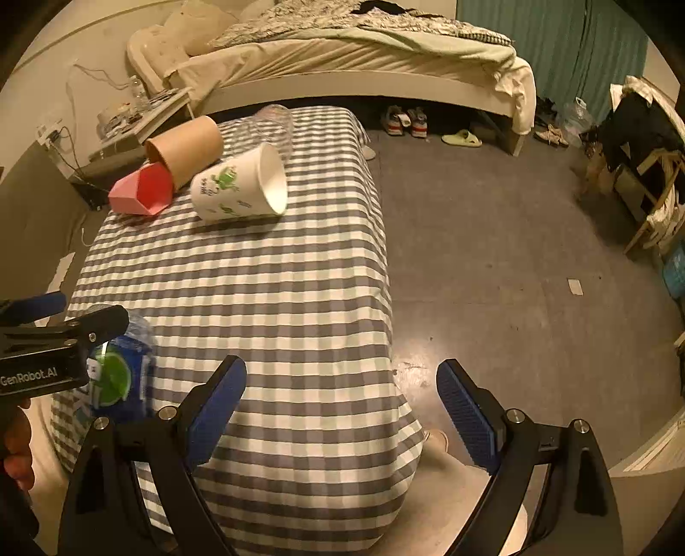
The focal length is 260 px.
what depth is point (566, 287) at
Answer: Point (566, 287) sits about 29.9 inches away.
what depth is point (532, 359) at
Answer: Point (532, 359) sits about 25.6 inches away.
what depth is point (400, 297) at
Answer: Point (400, 297) sits about 30.8 inches away.
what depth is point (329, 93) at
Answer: Point (329, 93) sits about 40.9 inches away.
